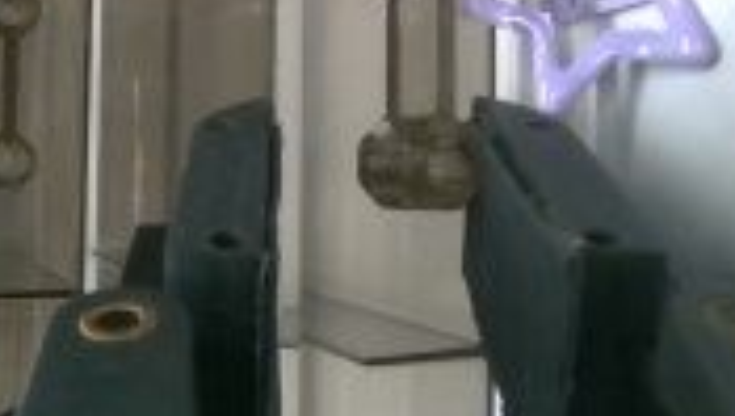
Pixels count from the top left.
I want to know how far the surface at 123,308 is from the surface at 136,48. In cm, please. Leave out the unit.

10.7

I'm checking: the surface at 14,254 further than 8 centimeters from the camera? True or false?

True.

What is the distance between the surface at 14,254 and the surface at 636,23, measured point to point (cm)? Leave out the unit.

10.9

I'm trying to figure out if the surface at 636,23 or the surface at 123,308 is closer to the camera. Which?

surface at 123,308

Tell me the distance between the surface at 623,123 and the surface at 724,98. In cm, please. Leave out the unit.

1.3

For my depth test, please say which of the surface at 136,48 and the surface at 623,123 is the farther object.

surface at 136,48

Compute the depth of the surface at 657,94 in camera coordinates. In cm, please. Leave out the unit.

10.3

For this image, is the surface at 724,98 less than 20 centimeters away from the camera? True or false?

True.

